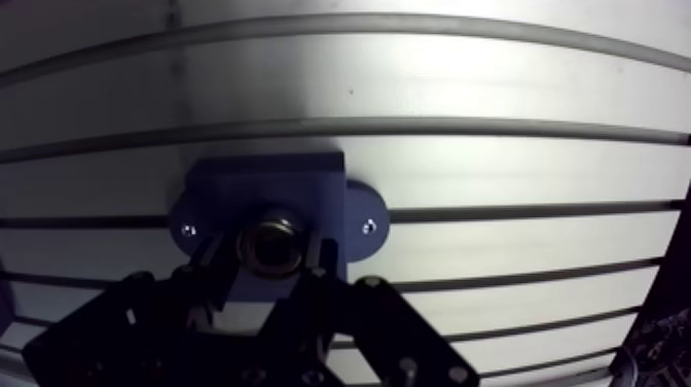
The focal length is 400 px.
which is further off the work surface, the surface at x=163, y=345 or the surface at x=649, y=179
surface at x=163, y=345
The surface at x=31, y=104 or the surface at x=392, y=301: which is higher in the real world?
surface at x=392, y=301
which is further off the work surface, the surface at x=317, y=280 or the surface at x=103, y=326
surface at x=103, y=326
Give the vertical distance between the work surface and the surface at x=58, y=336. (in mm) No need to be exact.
119
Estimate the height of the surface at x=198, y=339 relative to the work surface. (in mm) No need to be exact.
115
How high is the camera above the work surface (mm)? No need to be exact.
182
